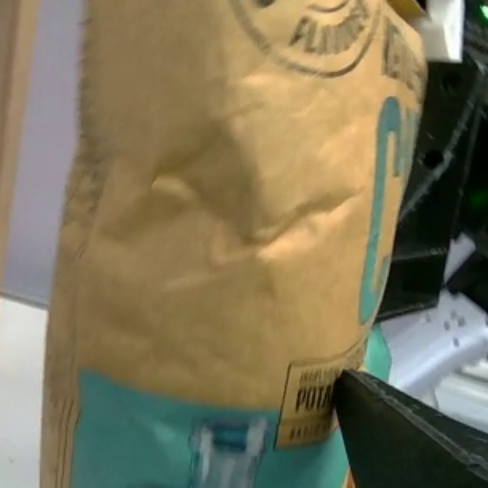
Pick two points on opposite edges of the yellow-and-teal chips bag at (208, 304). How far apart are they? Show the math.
Actual size ≈ 7.7 cm
Opposite edges: (55, 287), (371, 323)
Size in pixels = √((371 - 55)² + (323 - 287)²) = 318 px
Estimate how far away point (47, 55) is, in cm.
68.5
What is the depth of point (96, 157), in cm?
13.8
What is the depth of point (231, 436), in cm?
14.0
